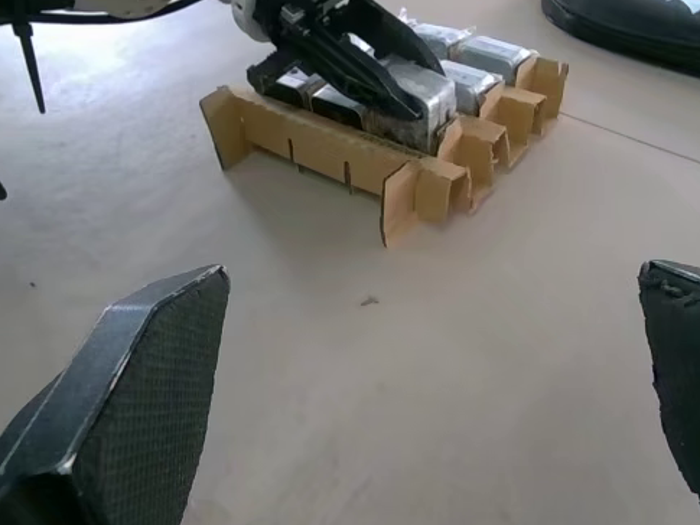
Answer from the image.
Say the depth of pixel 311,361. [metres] 0.258 metres.
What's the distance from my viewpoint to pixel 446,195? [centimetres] Approximately 30.1 centimetres.
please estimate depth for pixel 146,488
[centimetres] Depth: 7.0 centimetres.
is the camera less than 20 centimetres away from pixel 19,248 No
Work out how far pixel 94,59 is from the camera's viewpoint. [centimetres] Roughly 50.5 centimetres.
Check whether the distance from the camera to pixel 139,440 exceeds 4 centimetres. Yes
